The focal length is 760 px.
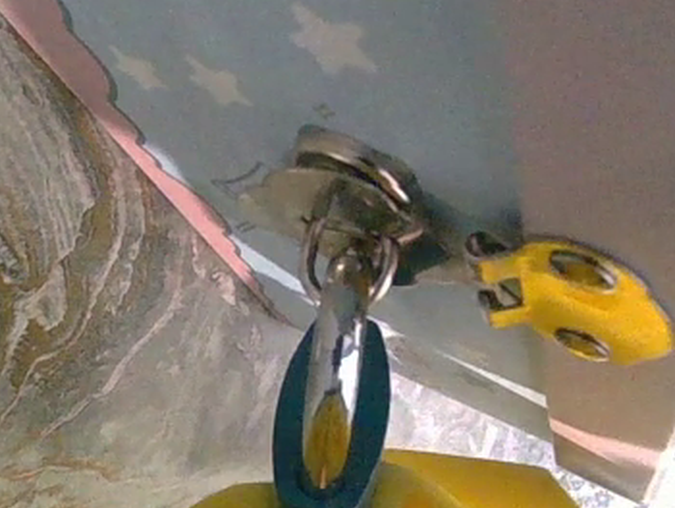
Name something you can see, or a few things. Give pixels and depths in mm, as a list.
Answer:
- padlock (351, 186): 77 mm

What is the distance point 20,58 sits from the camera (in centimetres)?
8.3

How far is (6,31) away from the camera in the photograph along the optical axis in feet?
0.264

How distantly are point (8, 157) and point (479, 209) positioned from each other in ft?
0.178

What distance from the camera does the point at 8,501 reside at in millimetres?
105

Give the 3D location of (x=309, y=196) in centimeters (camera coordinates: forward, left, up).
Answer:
(8.4, 0.3, 0.6)

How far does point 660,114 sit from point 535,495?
0.078 m

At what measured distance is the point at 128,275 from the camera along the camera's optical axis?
4.37 inches

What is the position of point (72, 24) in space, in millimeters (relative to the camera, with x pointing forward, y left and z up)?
(76, 27, 24)

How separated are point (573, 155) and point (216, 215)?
65mm

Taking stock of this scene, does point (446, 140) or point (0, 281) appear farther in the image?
point (0, 281)

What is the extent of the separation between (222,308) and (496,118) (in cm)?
8.8

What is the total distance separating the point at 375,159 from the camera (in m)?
0.071

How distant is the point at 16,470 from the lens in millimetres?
104

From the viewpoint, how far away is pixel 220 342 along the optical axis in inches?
5.49

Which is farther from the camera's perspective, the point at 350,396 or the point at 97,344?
the point at 97,344

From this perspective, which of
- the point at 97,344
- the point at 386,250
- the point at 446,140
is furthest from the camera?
the point at 97,344

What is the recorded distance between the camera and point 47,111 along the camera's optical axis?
88 mm
